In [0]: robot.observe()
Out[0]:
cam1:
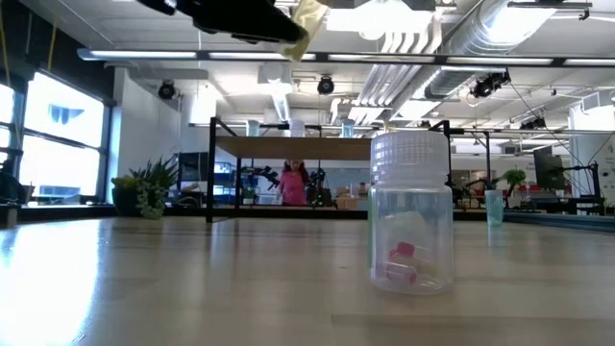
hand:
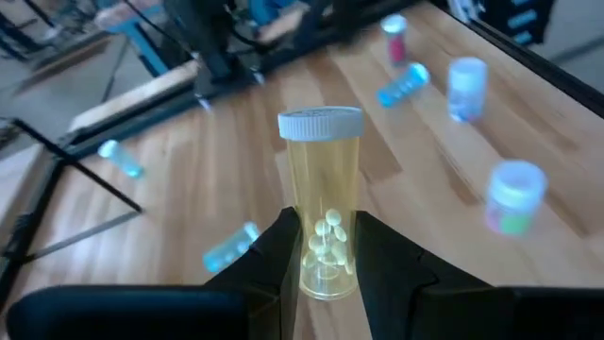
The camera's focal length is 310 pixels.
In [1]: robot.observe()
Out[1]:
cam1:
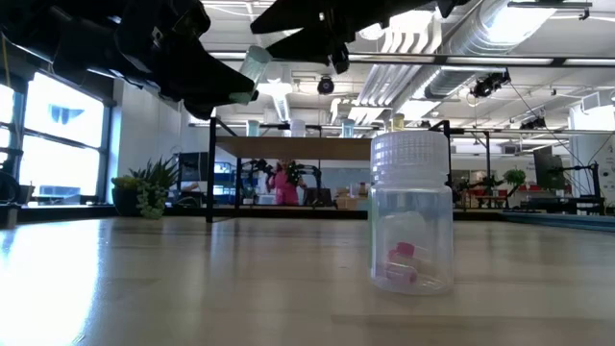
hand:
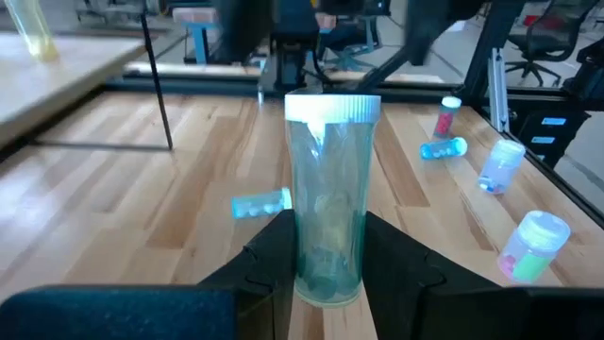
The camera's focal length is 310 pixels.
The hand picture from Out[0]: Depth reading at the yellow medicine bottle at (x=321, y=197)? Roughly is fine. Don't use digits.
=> Eleven centimetres.
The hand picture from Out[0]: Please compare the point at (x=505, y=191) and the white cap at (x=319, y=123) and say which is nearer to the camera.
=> The white cap at (x=319, y=123).
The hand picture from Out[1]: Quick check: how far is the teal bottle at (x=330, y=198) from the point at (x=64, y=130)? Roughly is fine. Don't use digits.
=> Fifty-four centimetres.
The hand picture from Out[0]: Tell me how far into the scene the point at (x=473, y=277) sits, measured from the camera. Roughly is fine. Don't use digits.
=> Six centimetres.
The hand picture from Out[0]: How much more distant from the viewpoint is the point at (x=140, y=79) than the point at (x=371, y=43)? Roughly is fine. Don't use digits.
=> Two hundred thirty-one centimetres.
